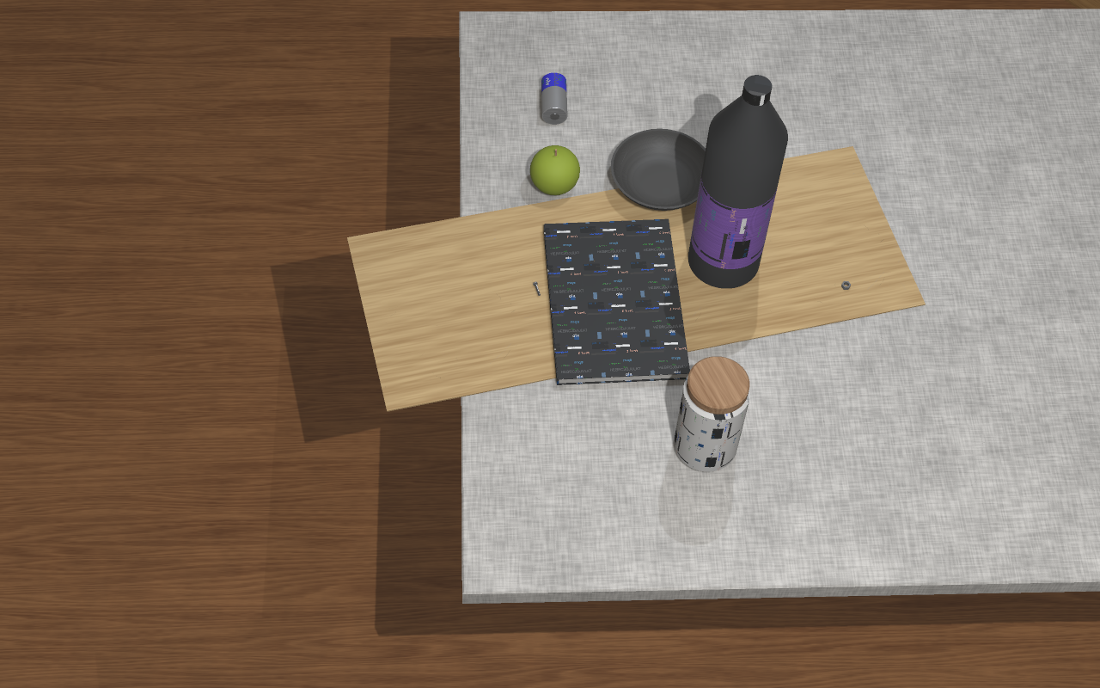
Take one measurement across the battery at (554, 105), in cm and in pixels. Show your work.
True size: about 7.0 cm
Edges: (554, 72), (554, 124)
Size in the image = 124 - 72 = 52 px
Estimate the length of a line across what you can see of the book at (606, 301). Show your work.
True size: about 15.6 cm
Edges: (550, 307), (679, 295)
Size in the image = sqrt((679 - 550)^2 + (307 - 295)^2) = 130 px
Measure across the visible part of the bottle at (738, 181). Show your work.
True size: about 8.6 cm
Edges: (702, 175), (777, 188)
Size in the image = sqrt((777 - 702)^2 + (188 - 175)^2) = 76 px
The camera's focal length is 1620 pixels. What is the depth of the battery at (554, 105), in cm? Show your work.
Distance from the camera = focal length * true size / size in the image = 1620 * 7.0 / 52 = 218.1 cm
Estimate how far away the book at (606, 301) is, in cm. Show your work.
Distance from the camera = focal length * true size / size in the image = 1620 * 15.6 / 130 = 194.4 cm
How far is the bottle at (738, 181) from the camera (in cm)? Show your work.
Distance from the camera = focal length * true size / size in the image = 1620 * 8.6 / 76 = 183.3 cm
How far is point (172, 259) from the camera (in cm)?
296.9
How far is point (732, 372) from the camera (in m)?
1.736
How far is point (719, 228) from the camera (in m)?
1.874
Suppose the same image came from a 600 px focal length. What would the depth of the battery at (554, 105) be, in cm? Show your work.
Distance from the camera = focal length * true size / size in the image = 600 * 7.0 / 52 = 80.8 cm
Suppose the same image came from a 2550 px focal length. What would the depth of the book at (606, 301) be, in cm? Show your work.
Distance from the camera = focal length * true size / size in the image = 2550 * 15.6 / 130 = 306.0 cm
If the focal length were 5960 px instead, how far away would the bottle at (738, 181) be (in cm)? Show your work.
Distance from the camera = focal length * true size / size in the image = 5960 * 8.6 / 76 = 674.4 cm
